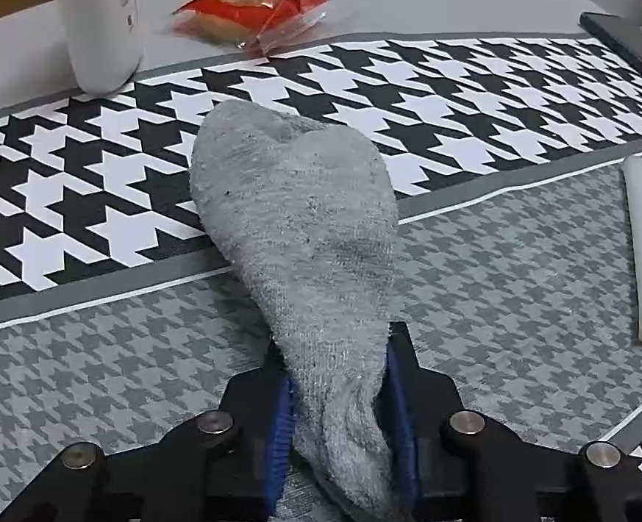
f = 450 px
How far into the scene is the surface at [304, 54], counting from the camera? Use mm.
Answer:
~226 mm.
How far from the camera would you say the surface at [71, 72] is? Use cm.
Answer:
~20.9 cm.
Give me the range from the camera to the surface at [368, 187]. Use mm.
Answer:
~115 mm.
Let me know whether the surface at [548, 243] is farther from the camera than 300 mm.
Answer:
No.
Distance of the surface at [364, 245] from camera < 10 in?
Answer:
Yes.
